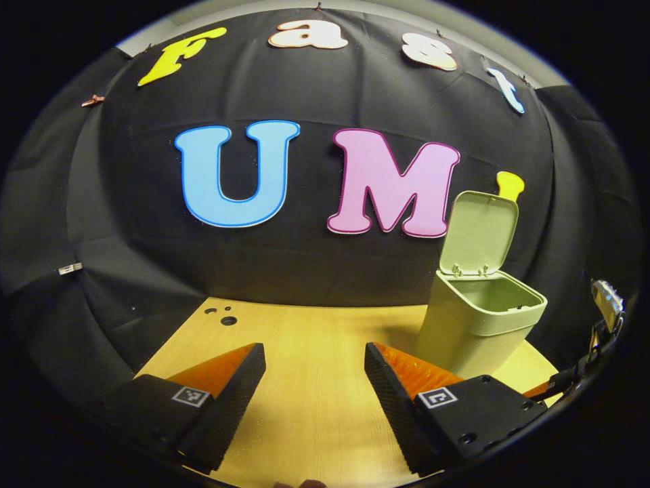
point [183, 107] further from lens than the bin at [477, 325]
Yep.
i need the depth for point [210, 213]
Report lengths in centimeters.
49.0 centimeters.
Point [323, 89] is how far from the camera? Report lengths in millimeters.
416 millimeters.
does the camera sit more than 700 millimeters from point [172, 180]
Nope.
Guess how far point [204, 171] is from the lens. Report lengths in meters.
0.446 meters.
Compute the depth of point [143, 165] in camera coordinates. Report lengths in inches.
16.1 inches.
